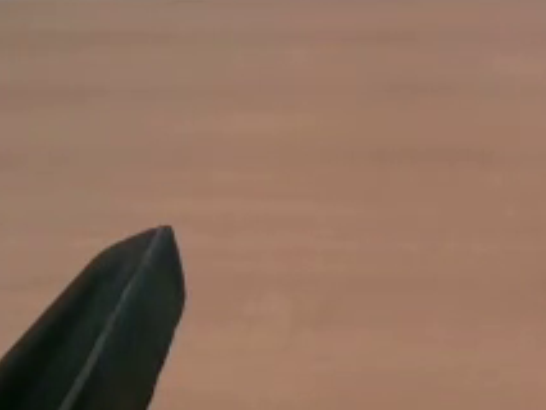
Input: what is distance of the spot at pixel (442, 293) to the camera
Measure in cm. No need to be exact.
Output: 47 cm.
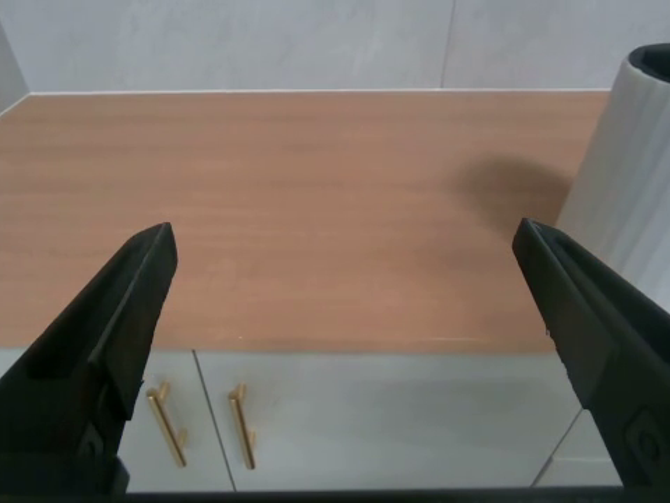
Input: what is distance of the spot at pixel (538, 421) to the camera
Measure in cm. No need to be exact.
Output: 52 cm.
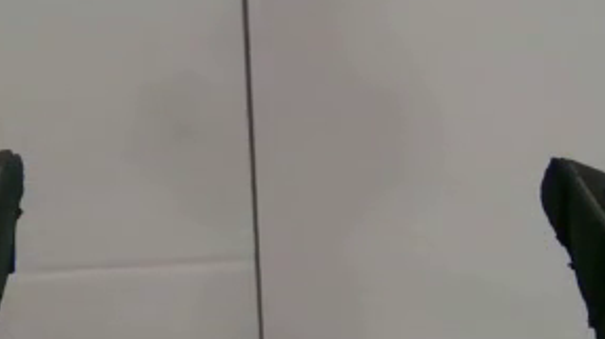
Input: what is distance of the spot at pixel (133, 47) to the camera
Measure in cm. No need to be exact.
Output: 30 cm.
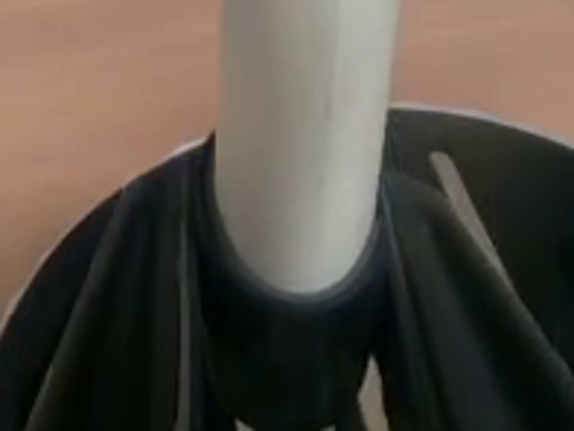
Input: what is distance of the spot at pixel (74, 199) to the camera
Measure in cm. No need to be exact.
Output: 46 cm.
